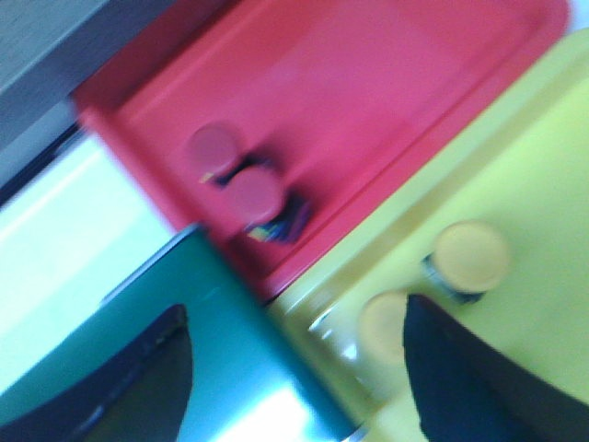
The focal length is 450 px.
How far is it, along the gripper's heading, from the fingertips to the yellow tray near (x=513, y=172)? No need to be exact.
around 21 centimetres
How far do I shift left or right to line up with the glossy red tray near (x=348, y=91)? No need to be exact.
4 centimetres to the right
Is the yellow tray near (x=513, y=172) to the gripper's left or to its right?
right
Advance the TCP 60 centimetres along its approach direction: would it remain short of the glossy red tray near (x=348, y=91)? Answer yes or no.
no
